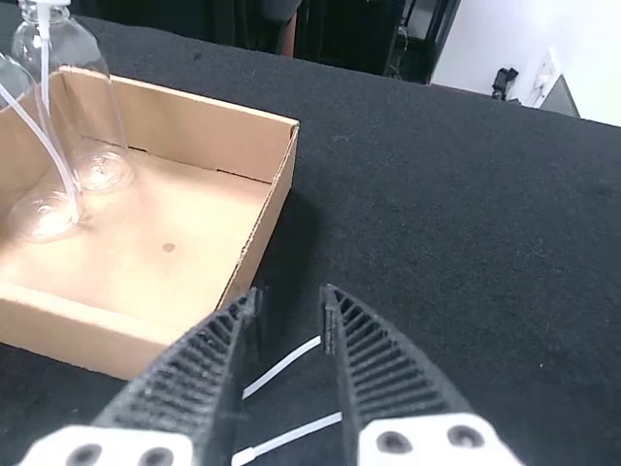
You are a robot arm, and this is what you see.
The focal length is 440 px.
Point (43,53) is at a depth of 9.3 inches.
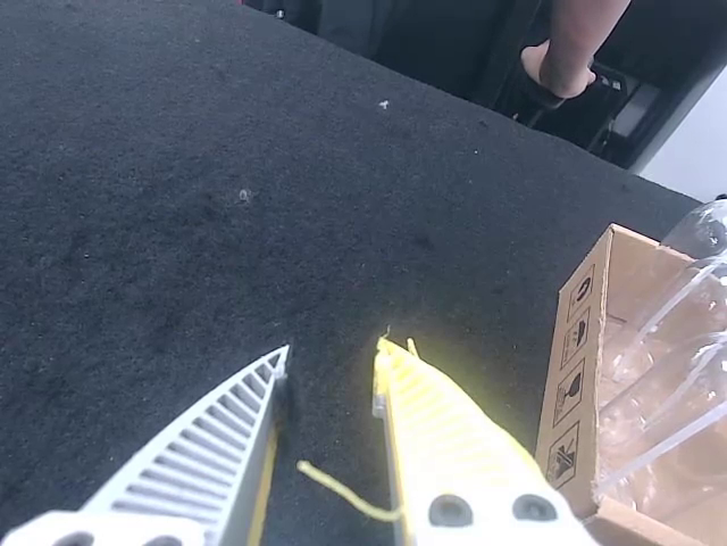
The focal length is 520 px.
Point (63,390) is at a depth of 8.0 inches.
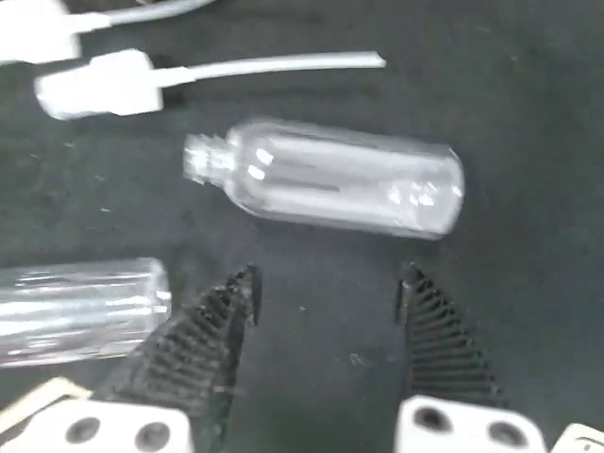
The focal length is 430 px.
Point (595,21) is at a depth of 8.3 inches.
